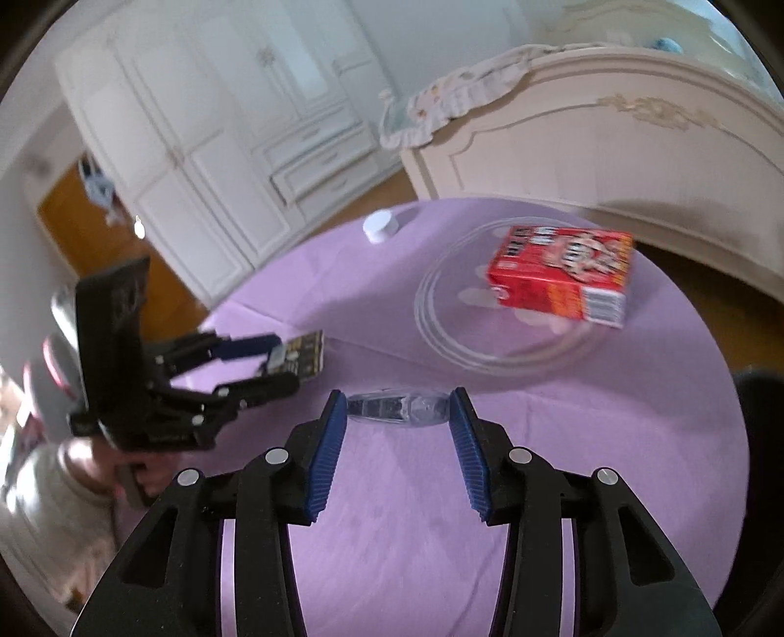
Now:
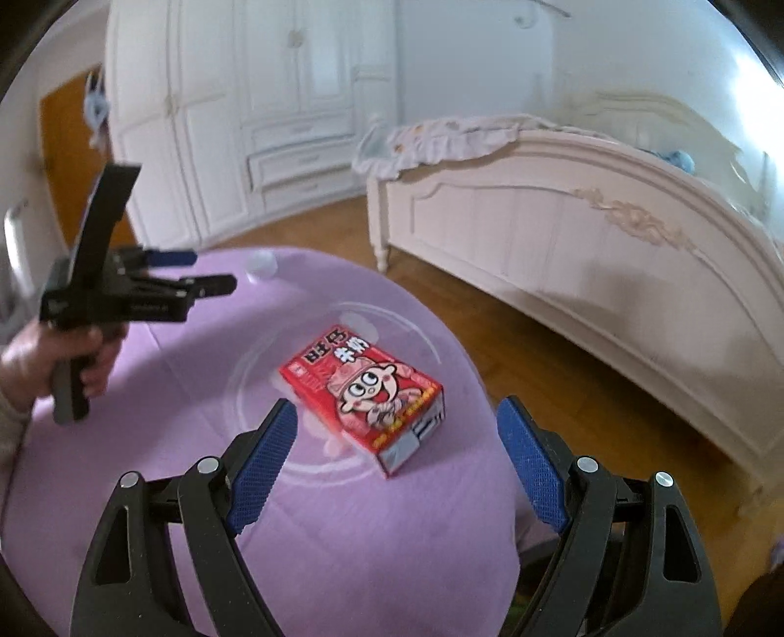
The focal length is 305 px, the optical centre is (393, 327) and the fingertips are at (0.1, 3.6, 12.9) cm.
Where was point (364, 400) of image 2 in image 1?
[587, 260]
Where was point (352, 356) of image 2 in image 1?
[550, 238]
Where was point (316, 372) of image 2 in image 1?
[527, 260]
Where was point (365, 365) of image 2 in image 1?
[566, 240]
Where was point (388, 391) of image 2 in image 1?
[598, 249]
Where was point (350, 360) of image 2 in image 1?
[550, 241]
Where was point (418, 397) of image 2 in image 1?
[621, 245]
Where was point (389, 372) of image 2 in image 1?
[587, 237]
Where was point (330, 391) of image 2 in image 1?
[552, 266]
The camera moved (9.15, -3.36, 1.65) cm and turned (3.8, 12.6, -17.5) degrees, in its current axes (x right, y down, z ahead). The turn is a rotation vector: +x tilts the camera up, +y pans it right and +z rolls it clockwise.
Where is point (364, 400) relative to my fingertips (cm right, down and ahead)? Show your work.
In image 1: (587, 260)
Lens distortion: too large to triangulate
Depth: about 14.5 cm
Right of the camera = (x - centre x) * depth / focal length = (364 - 393) * 14.5 / 305 = -1.4 cm
Down from the camera = (y - centre y) * depth / focal length = (400 - 327) * 14.5 / 305 = 3.5 cm
Offset = (right, down, depth) - fingertips = (-1.4, 3.5, 14.5) - (0.1, 3.6, 12.9) = (-1.5, -0.1, 1.6) cm
Between the fingers? no
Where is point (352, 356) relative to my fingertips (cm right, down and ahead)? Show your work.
In image 1: (550, 238)
Lens distortion: too large to triangulate
Depth: about 16.9 cm
Right of the camera = (x - centre x) * depth / focal length = (352 - 393) * 16.9 / 305 = -2.3 cm
Down from the camera = (y - centre y) * depth / focal length = (356 - 327) * 16.9 / 305 = 1.6 cm
Offset = (right, down, depth) - fingertips = (-2.3, 1.6, 16.9) - (0.1, 3.6, 12.9) = (-2.4, -2.0, 4.0) cm
Between the fingers? no
